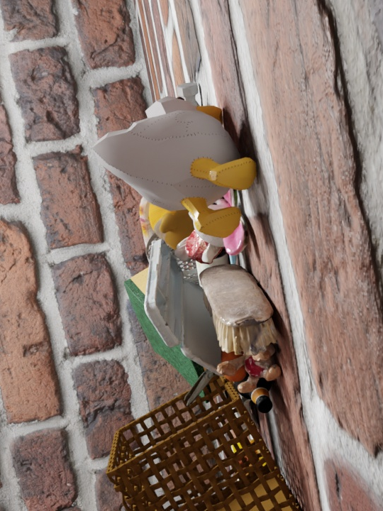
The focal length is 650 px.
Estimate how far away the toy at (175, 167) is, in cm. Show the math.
Opposite edges: (96, 142), (237, 225)
Real size across the view ~ 22.7 cm
Size in the image = sqrt((237 - 96)**2 + (225 - 142)**2) = 164 px
Distance from the camera = focal length * real size / size in the image = 650 * 22.7 / 164 = 90.0 cm
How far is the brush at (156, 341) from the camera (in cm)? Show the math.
Opposite edges: (131, 278), (193, 385)
Real size across the view ~ 24.3 cm
Size in the image = sqrt((193 - 131)**2 + (385 - 278)**2) = 124 px
Distance from the camera = focal length * real size / size in the image = 650 * 24.3 / 124 = 127.4 cm
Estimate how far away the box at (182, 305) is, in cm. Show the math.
Opposite edges: (149, 246), (220, 361)
Real size across the view ~ 22.0 cm
Size in the image = sqrt((220 - 149)**2 + (361 - 246)**2) = 135 px
Distance from the camera = focal length * real size / size in the image = 650 * 22.0 / 135 = 105.9 cm
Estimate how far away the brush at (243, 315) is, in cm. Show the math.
Opposite edges: (226, 263), (255, 354)
Real size across the view ~ 14.1 cm
Size in the image = sqrt((255 - 226)**2 + (354 - 263)**2) = 96 px
Distance from the camera = focal length * real size / size in the image = 650 * 14.1 / 96 = 95.5 cm
